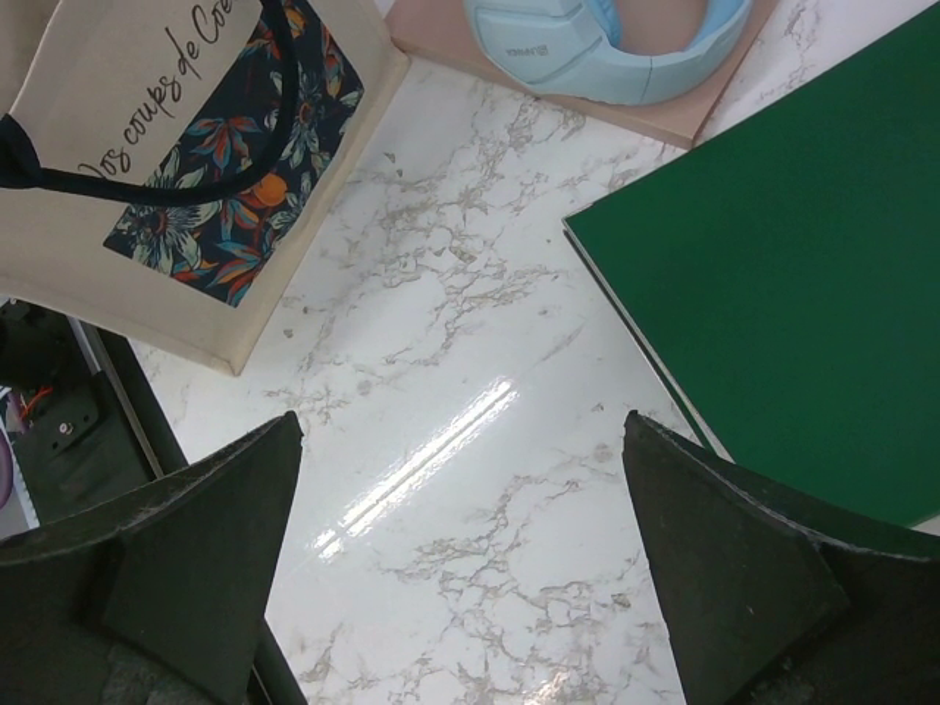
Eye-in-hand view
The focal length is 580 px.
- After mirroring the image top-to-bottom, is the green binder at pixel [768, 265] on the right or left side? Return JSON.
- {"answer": "right"}
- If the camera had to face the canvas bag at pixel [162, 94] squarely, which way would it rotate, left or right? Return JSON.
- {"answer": "left"}
